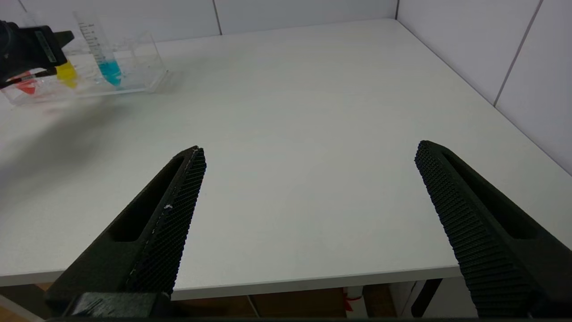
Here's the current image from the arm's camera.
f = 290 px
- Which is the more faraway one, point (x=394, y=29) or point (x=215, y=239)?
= point (x=394, y=29)
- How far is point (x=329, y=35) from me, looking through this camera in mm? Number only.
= 660
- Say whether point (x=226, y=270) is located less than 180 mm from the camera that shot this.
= no
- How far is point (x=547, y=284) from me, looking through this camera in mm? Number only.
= 63
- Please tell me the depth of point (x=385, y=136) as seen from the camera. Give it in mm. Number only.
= 378
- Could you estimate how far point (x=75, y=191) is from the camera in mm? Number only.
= 340
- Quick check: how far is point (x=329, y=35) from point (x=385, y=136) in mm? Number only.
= 384
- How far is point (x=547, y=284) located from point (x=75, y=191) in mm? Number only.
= 414
